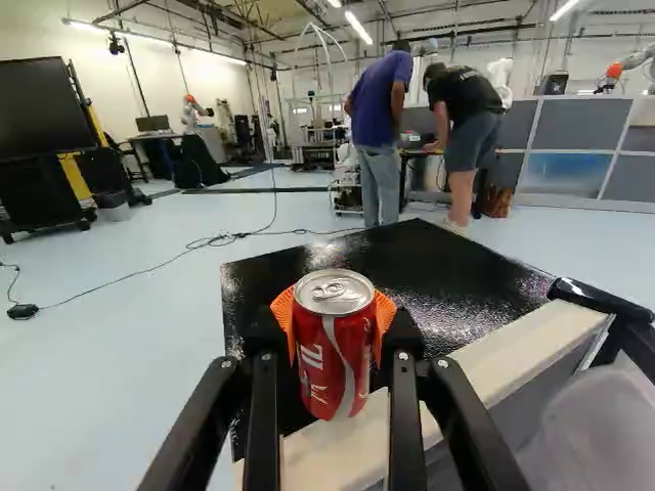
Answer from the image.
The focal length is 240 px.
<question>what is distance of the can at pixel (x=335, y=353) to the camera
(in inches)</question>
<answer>It's 6.3 inches away.</answer>
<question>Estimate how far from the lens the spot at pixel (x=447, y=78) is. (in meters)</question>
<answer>It's 1.769 meters away.</answer>
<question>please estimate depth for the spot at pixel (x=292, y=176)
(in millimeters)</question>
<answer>Roughly 5579 millimeters.</answer>
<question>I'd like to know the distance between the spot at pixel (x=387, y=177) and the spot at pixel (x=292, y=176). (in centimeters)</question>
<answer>I get 400.1 centimeters.</answer>
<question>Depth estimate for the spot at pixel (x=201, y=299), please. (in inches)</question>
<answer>I'd say 66.5 inches.</answer>
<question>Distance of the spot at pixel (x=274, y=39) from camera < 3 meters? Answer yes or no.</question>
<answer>no</answer>
